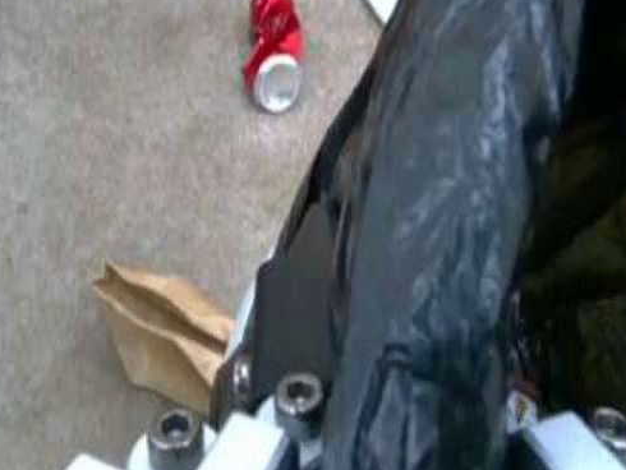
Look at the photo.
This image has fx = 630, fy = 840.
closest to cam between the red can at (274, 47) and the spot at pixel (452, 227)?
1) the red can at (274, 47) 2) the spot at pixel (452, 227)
2) the spot at pixel (452, 227)
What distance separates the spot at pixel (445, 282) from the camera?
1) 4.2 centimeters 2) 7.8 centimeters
2) 7.8 centimeters
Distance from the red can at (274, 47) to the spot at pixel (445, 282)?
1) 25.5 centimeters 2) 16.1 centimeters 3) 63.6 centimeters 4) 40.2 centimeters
3) 63.6 centimeters
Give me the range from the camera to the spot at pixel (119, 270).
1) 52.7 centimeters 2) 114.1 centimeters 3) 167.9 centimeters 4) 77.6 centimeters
1) 52.7 centimeters
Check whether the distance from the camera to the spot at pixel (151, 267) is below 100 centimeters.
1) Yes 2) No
1) Yes
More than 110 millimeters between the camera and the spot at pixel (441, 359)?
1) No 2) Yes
1) No
